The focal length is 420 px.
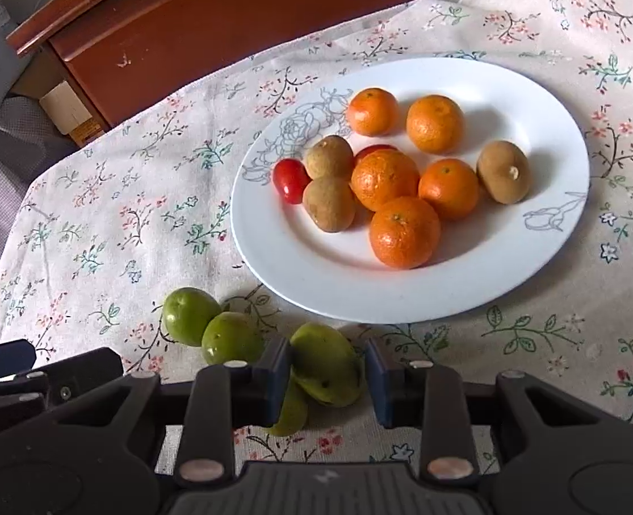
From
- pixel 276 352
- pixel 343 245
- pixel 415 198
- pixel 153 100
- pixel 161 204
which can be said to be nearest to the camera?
pixel 276 352

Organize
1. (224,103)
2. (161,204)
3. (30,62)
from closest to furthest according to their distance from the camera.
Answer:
(161,204)
(224,103)
(30,62)

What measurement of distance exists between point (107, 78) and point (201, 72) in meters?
0.099

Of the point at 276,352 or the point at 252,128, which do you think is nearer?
the point at 276,352

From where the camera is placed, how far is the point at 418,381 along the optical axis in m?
0.097

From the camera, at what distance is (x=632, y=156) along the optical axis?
0.614ft

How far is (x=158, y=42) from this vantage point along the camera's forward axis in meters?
0.340

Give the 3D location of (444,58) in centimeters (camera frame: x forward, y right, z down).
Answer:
(26.7, 9.1, -14.1)

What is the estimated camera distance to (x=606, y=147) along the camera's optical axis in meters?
0.197

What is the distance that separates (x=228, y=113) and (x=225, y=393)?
0.993 ft

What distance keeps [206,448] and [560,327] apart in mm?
152

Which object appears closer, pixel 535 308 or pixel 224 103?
pixel 535 308

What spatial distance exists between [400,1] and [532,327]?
1.035ft

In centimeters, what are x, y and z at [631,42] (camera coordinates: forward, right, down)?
(19.2, 20.5, -13.8)

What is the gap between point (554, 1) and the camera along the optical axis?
0.252 metres

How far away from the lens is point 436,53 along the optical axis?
0.927 feet

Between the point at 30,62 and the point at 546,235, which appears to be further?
the point at 30,62

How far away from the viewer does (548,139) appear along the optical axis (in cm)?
20.1

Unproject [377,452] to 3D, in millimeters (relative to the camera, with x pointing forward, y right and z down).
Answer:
(154, 24, 78)

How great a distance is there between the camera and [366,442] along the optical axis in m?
0.158

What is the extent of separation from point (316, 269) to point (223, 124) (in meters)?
0.191

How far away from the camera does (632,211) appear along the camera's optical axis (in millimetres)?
164

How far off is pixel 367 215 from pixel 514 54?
0.571 feet
